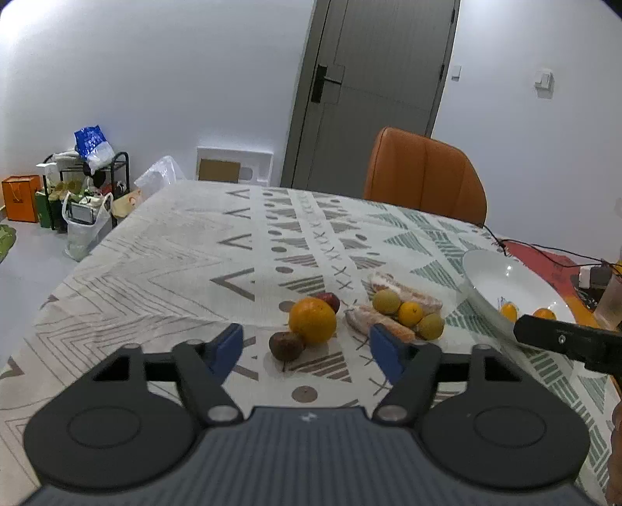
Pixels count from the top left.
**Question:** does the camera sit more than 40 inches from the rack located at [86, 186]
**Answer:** yes

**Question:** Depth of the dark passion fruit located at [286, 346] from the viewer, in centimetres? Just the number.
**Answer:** 21.0

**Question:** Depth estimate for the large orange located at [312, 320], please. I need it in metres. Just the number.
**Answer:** 0.223

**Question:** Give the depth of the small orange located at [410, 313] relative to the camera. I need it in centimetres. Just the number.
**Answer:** 26.8

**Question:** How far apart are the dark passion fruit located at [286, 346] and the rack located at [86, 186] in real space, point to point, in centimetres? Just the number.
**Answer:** 186.9

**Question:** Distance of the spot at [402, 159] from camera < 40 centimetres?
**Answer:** no

